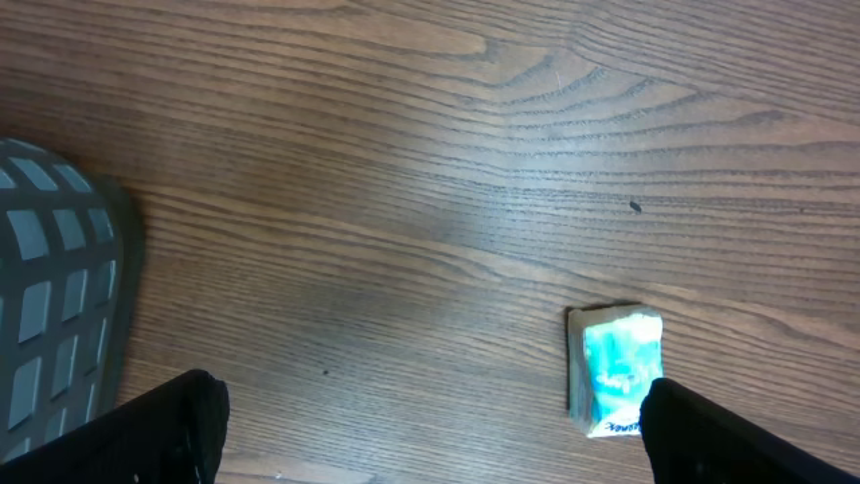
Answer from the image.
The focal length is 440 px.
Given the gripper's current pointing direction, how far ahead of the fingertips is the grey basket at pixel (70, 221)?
9.9 cm

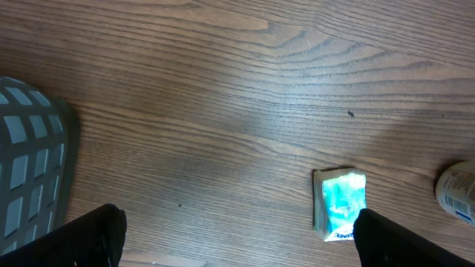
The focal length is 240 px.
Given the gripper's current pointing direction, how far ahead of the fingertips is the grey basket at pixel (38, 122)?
9.9 cm

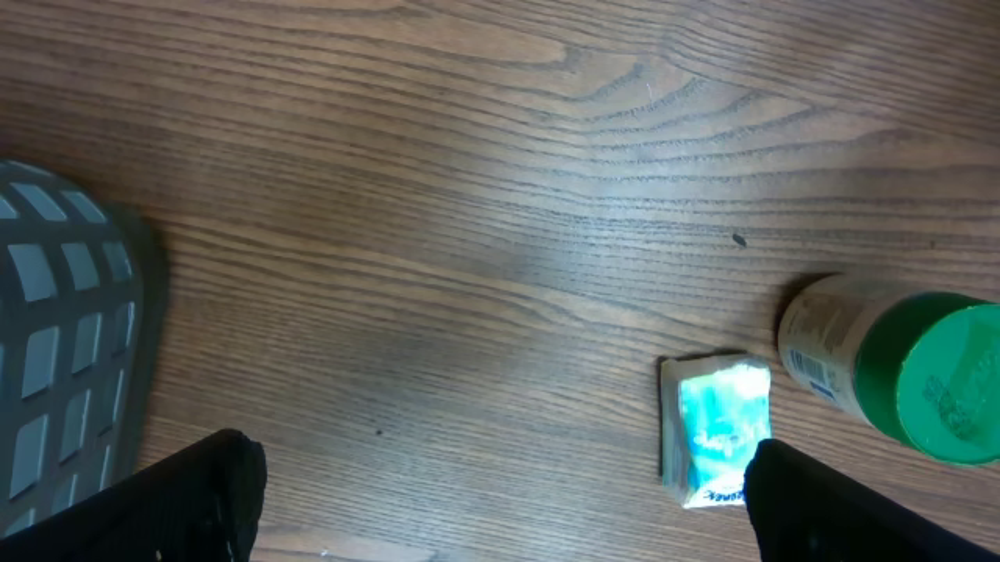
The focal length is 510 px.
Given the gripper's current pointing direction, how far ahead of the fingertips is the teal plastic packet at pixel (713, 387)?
13.1 cm

